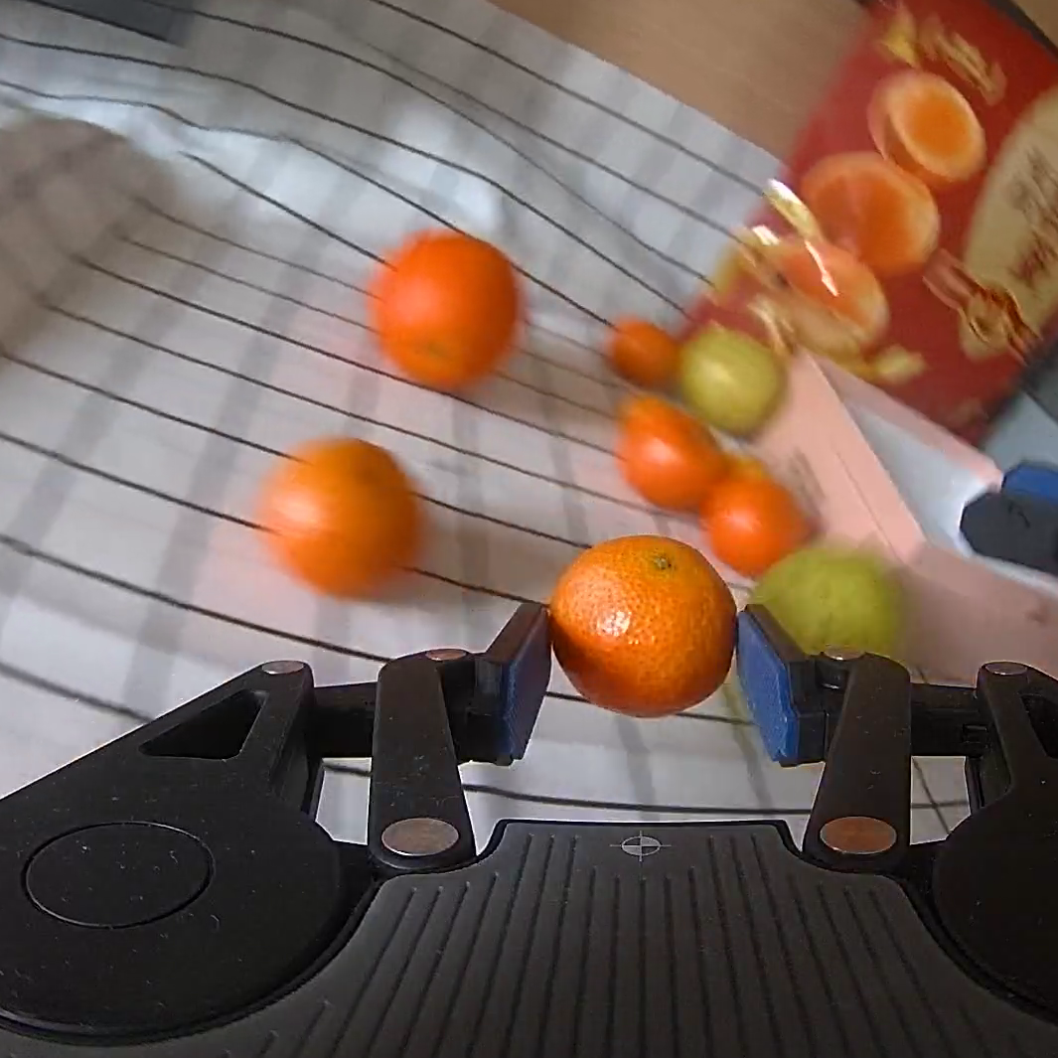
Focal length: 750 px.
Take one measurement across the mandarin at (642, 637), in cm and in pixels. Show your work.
Physical span ≈ 3.6 cm
Opposite edges: (642, 535), (642, 717)
Span in the image = 717 - 535 = 182 px
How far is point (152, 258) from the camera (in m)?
0.289
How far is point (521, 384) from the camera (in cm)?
38.7
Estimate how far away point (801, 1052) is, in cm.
3.7
